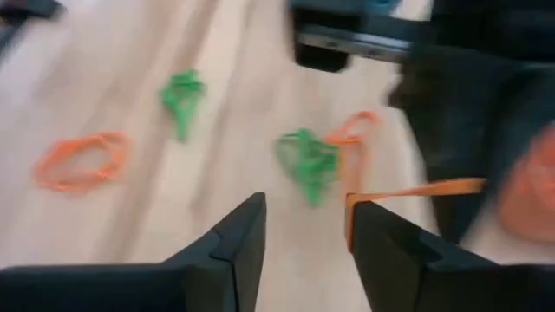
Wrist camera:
What is the true 3D distance from the surface at column 444, row 44 to the surface at column 336, row 204, in centimeters? Format: JSON -> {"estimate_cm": 17.0}
Distance of the surface at column 201, row 111 from the lens, in centimeters? Format: JSON -> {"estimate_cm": 28.4}
The surface at column 336, row 204 and the surface at column 444, row 44: which is further from the camera? Format: JSON -> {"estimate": "surface at column 336, row 204"}
